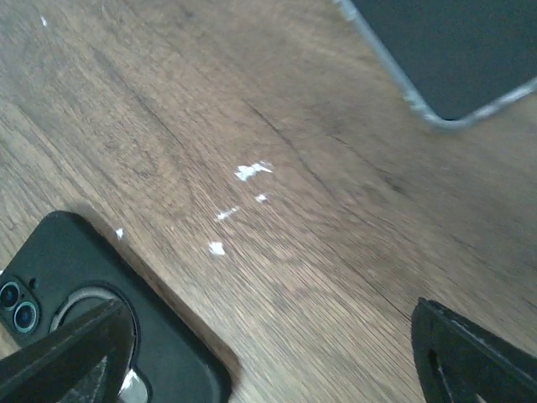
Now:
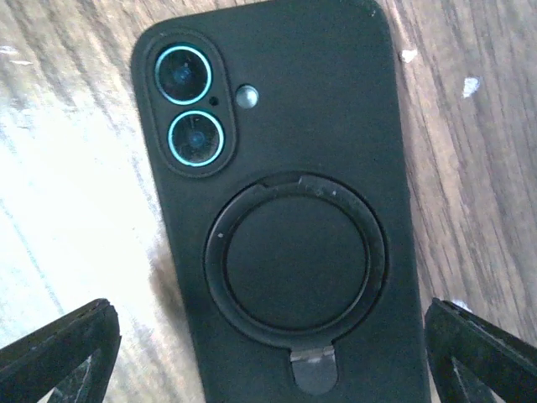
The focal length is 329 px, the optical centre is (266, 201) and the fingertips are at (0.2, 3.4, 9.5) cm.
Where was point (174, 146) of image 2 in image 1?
[18, 325]
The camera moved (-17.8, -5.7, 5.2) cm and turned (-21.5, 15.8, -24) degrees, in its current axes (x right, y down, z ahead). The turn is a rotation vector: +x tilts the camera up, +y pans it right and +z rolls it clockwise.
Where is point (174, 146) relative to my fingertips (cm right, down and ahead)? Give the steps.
In image 1: (18, 325)
Lens distortion: small
Without the rotation = (18, 325) rotated by (21.5, -15.8, 24) degrees = (-175, 50)
Disparity in x = -175 − 174 = -349 px
Pixels from centre = -175 − 266 = -441 px
Depth = (focal length × move right − pixels from centre × move ahead) ÷ disparity = (329 × (-17.8) − (-441) × 5.2) ÷ (-349) = (-5856.2 − (-2293.2)) ÷ (-349) = -3563 ÷ (-349) = 10.2 cm
Right of the camera = (x − centre x) × depth ÷ focal length = (174 − 266) × 10.2 ÷ 329 = -2.9 cm
Down from the camera = (y − centre y) × depth ÷ focal length = (146 − 201) × 10.2 ÷ 329 = -1.7 cm
Offset = (right, down, depth) − fingertips = (-2.9, -1.7, 10.2) − (0.2, 3.4, 9.5) = (-3.1, -5.1, 0.7) cm
Between the fingers? no
